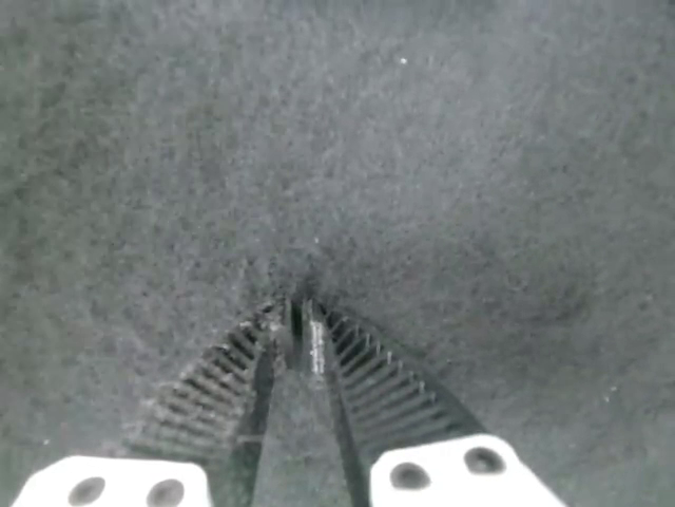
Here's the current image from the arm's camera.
From where the picture was taken, point x=351, y=154 is about 10.4 cm away.
The z-distance from the camera to point x=584, y=246 is 11.0 cm.
Point x=149, y=180 appears at a camera distance of 10.6 cm.
The straight-line distance between point x=36, y=363 and point x=351, y=154 is 9.5 cm.
Measured from the camera, point x=36, y=363 is 12.2 cm away.
Looking through the camera, point x=419, y=282 is about 11.3 cm away.
